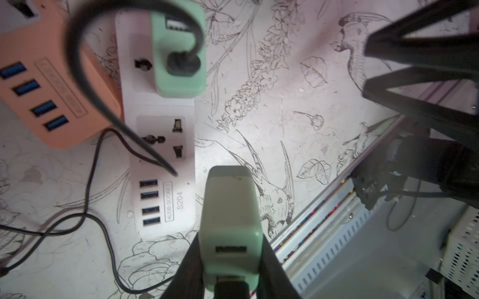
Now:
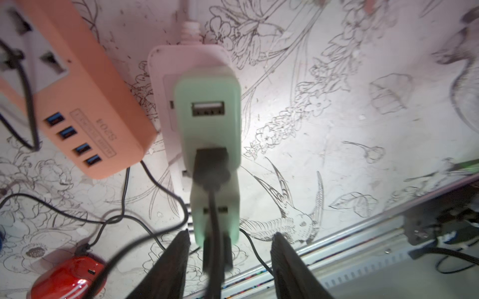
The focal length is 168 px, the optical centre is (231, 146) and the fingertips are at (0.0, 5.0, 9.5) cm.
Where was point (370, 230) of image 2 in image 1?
[332, 197]
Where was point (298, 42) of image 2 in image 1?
[246, 29]
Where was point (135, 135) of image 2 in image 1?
[111, 90]
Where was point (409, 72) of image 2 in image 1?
[321, 56]
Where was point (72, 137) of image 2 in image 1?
[33, 93]
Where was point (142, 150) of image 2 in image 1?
[118, 108]
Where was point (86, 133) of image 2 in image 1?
[52, 87]
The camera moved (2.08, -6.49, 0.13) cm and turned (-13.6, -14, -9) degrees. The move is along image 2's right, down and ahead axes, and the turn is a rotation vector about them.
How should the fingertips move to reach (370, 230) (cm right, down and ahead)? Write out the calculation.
In image 1: (332, 197)
Lens distortion: small
Corrected for the turn = (332, 197) rotated by (13.6, 14, 9) degrees = (382, 182)
Shift in y = 182 - 230 = -48 px
Pixels from centre = 182 - 146 = 36 px
Depth = (focal length · move down - pixels from centre · move ahead) / shift = (168 · (-6.49) - 36 · 0.13) / (-48) = (-1090.32 - 4.68) / (-48) = -1095 / (-48) = 22.8 cm
Right of the camera ≈ 18.9 cm
Down from the camera ≈ 10.6 cm
From the fingertips = (right, down, depth) - fingertips = (18.9, 10.6, 22.8) - (0.0, 5.0, 9.5) = (18.9, 5.6, 13.3) cm
If I closed now, would that point be between the fingertips? no
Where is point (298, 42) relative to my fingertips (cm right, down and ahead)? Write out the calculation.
In image 1: (246, 29)
Lens distortion: small
Corrected for the turn = (246, 29) rotated by (13.6, 14, 9) degrees = (327, -48)
Shift in y = -48 - 42 = -90 px
Pixels from centre = -48 - 146 = -194 px
Depth = (focal length · move down - pixels from centre · move ahead) / shift = (168 · (-6.49) - (-194) · 0.13) / (-90) = (-1090.32 - (-25.22)) / (-90) = -1065.1 / (-90) = 11.8 cm
Right of the camera ≈ 4.7 cm
Down from the camera ≈ -6.8 cm
From the fingertips = (right, down, depth) - fingertips = (4.7, -6.8, 11.8) - (0.0, 5.0, 9.5) = (4.7, -11.8, 2.3) cm
If I closed now, would that point be between the fingertips? no
